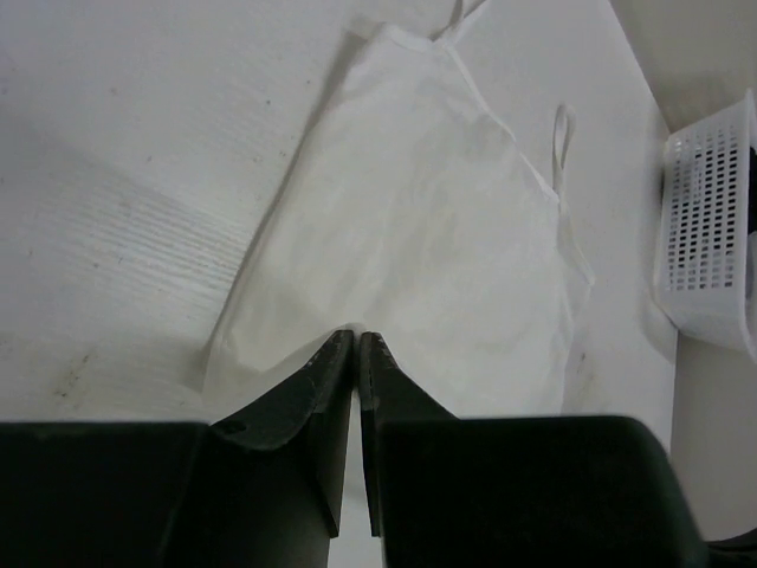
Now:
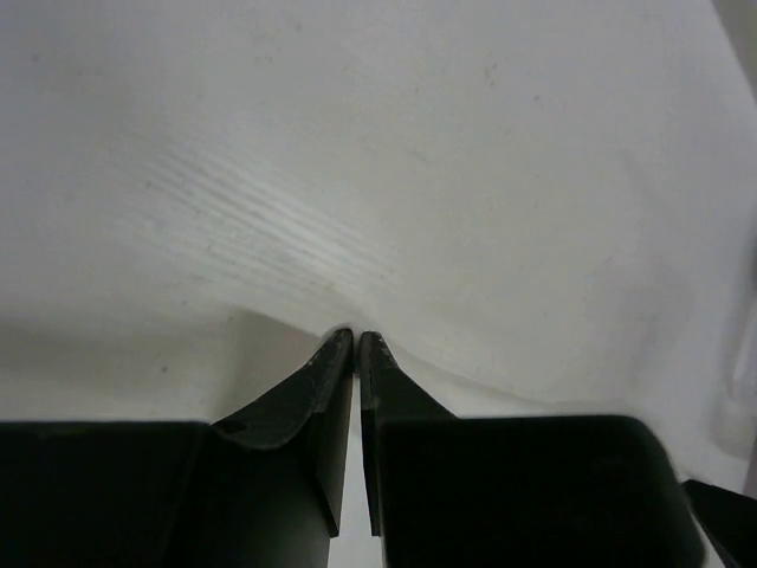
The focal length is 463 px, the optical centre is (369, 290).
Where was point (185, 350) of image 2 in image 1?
[281, 92]
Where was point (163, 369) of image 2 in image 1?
[268, 100]
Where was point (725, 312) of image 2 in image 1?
[640, 221]
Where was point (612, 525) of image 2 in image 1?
on the gripper
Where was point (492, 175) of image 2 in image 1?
[466, 41]
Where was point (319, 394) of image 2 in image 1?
on the gripper
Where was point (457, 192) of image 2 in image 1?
[444, 44]
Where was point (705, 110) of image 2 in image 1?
[603, 49]
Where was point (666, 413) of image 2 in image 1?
[608, 291]
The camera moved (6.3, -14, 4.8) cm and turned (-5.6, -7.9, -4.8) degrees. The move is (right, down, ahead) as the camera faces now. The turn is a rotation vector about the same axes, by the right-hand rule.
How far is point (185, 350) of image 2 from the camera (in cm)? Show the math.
Match in image 1: (281, 92)
Lens distortion: small
Corrected for the turn = (281, 92) rotated by (5.6, 7.9, 4.8) degrees = (362, 35)
Shift in y = 35 - 350 = -315 px
Pixels from centre = 35 - 290 = -255 px
Depth = (focal length * move down - pixels from centre * move ahead) / shift = (463 * (-14) - (-255) * 4.8) / (-315) = (-6482 - (-1224)) / (-315) = -5258 / (-315) = 16.7 cm
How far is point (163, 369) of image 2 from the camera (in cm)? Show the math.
Match in image 1: (268, 100)
Lens distortion: small
Corrected for the turn = (268, 100) rotated by (5.6, 7.9, 4.8) degrees = (349, 43)
Shift in y = 43 - 369 = -326 px
Pixels from centre = 43 - 290 = -247 px
Depth = (focal length * move down - pixels from centre * move ahead) / shift = (463 * (-14) - (-247) * 4.8) / (-326) = (-6482 - (-1185.6)) / (-326) = -5296.4 / (-326) = 16.2 cm
